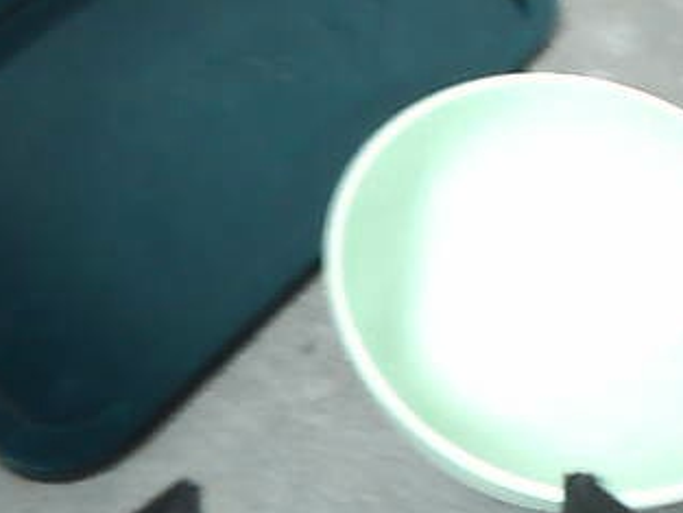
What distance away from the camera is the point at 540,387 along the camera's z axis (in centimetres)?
30.9

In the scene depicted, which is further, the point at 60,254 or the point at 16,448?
the point at 60,254

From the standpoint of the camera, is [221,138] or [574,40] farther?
[574,40]

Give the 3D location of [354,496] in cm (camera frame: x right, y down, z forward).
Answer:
(0.4, 7.0, 28.6)

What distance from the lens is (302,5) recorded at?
0.38 metres

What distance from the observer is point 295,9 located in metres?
0.38

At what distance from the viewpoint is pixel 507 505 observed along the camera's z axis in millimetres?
288

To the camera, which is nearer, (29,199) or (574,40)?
(29,199)

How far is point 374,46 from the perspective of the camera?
1.229ft

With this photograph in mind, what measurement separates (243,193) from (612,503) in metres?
0.24

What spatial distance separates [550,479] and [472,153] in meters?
0.11

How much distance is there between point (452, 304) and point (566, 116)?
7.2 centimetres

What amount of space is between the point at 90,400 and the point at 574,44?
0.750ft

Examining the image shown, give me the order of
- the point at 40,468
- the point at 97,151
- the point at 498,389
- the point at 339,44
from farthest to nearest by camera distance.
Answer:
the point at 339,44, the point at 97,151, the point at 498,389, the point at 40,468

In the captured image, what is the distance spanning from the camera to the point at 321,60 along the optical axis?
0.37 metres

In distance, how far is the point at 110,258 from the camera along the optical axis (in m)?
0.32

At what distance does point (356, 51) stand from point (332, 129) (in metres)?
0.04

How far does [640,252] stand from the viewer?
338 millimetres

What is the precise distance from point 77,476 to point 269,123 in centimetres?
13.9

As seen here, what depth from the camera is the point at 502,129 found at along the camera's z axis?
0.32 m

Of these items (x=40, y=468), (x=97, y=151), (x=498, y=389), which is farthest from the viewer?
(x=97, y=151)

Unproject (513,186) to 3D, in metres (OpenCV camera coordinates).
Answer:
(0.060, -0.024, 0.343)

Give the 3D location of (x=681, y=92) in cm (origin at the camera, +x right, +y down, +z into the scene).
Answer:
(13.1, -6.3, 37.8)
